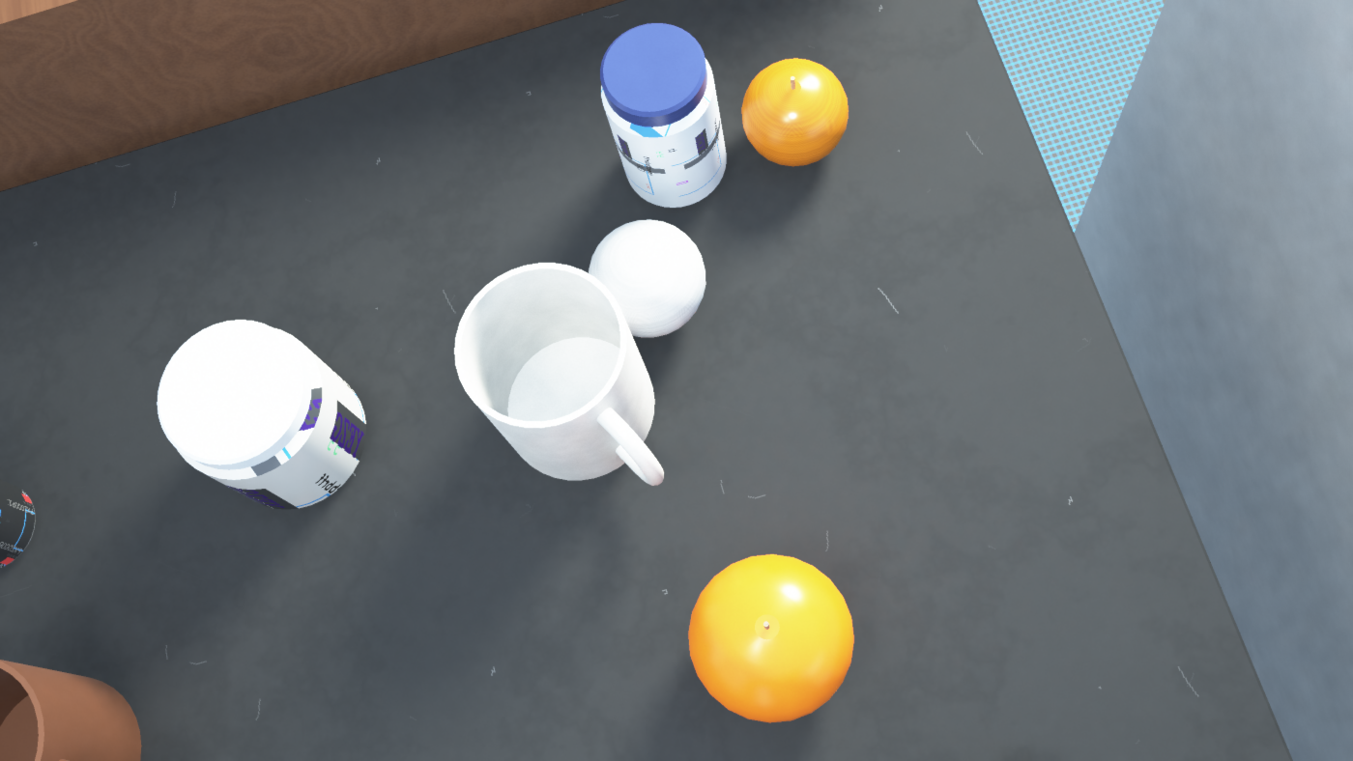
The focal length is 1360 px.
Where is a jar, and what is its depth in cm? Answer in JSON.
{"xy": [261, 414], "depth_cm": 70.2}
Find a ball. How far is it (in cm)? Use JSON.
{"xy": [650, 275], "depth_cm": 73.7}
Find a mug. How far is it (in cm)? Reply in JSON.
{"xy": [555, 369], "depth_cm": 79.1}
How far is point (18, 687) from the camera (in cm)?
75.0
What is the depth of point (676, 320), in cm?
75.5
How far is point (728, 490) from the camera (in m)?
0.76
